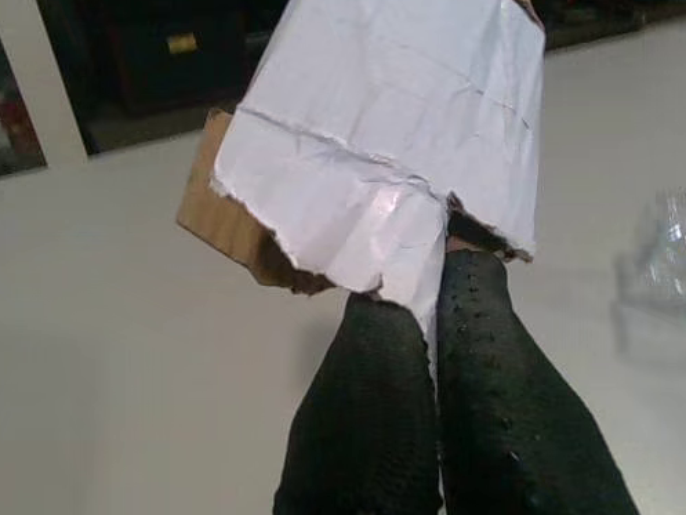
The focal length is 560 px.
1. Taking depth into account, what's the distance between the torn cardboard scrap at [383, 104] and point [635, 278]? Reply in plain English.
Around 25.8 centimetres.
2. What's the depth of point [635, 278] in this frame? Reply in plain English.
30.6 centimetres or so.
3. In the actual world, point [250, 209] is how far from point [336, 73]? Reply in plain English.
Close to 3.4 centimetres.
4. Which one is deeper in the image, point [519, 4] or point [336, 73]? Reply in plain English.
Point [519, 4] is further.
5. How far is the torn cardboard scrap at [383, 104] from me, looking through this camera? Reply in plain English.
10.6 centimetres.
